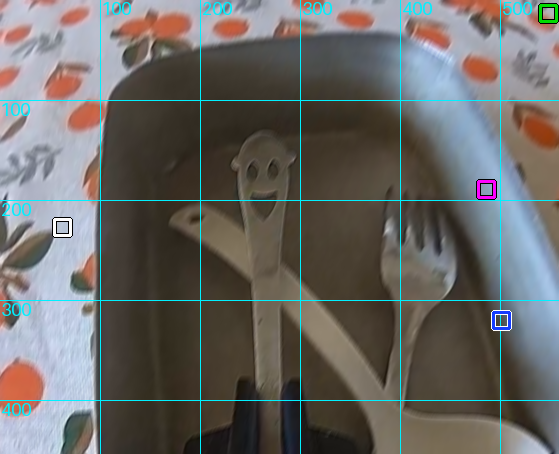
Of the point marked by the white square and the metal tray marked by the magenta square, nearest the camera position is the metal tray marked by the magenta square.
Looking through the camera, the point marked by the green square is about 11.2 inches away.
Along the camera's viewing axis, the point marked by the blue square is 5.9 inches out.
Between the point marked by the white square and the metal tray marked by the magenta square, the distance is 6.4 inches.
